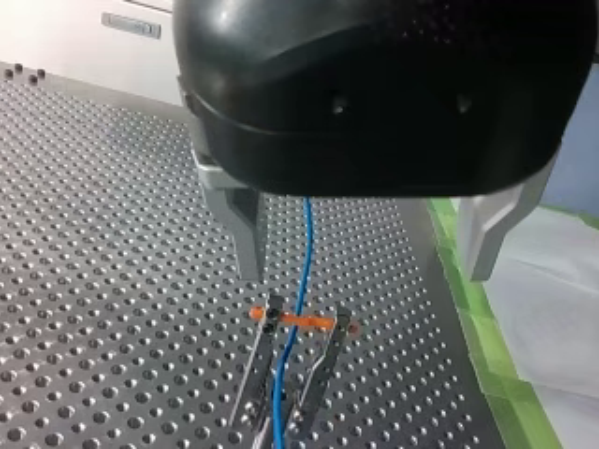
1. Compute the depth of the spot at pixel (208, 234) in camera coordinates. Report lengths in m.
0.547 meters, roughly.
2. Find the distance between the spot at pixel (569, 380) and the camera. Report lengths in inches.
Roughly 19.4 inches from the viewpoint.
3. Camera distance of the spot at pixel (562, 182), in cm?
About 96.9 centimeters from the camera.
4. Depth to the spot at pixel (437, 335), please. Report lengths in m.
Around 0.497 meters.
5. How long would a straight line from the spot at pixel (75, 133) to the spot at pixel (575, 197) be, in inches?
Straight line: 30.7 inches.
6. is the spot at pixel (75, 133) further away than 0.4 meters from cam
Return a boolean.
True
